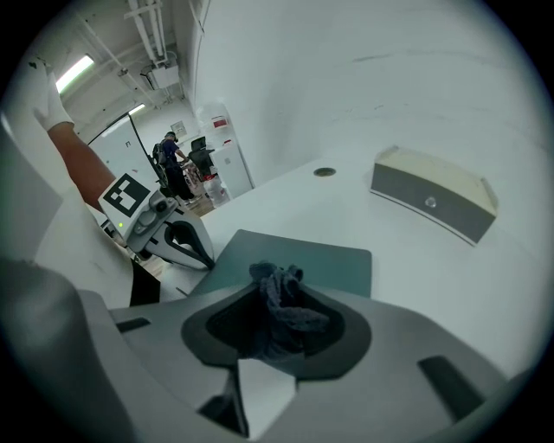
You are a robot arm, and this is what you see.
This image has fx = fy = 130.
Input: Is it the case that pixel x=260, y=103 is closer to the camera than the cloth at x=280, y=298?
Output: no
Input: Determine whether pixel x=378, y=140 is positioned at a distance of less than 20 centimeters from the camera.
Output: no
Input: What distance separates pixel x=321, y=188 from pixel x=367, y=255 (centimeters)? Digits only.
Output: 19.9
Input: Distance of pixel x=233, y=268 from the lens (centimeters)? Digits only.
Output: 17.1
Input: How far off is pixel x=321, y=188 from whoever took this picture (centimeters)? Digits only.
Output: 29.6
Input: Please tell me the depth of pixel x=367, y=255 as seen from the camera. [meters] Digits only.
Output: 0.136
